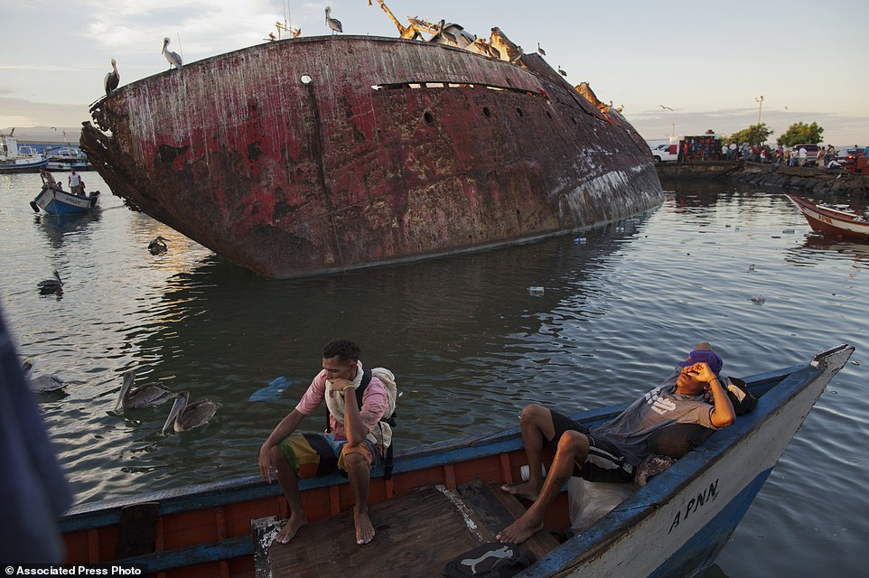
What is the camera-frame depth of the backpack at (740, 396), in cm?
416.4
